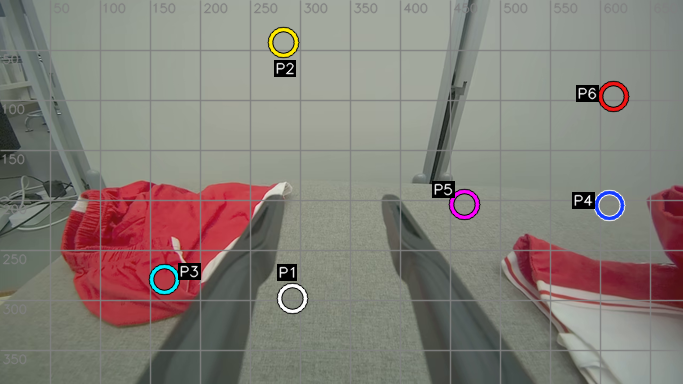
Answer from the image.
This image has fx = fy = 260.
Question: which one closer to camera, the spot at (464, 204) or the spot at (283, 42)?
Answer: spot at (464, 204)

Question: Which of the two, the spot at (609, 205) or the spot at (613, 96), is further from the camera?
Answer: spot at (613, 96)

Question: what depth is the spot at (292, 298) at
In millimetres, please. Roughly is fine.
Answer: 232

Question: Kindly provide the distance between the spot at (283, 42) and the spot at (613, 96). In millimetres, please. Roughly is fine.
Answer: 920

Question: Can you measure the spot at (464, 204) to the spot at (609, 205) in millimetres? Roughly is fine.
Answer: 255

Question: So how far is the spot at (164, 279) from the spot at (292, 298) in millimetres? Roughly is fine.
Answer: 111

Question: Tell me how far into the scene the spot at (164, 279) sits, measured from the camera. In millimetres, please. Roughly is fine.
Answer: 218

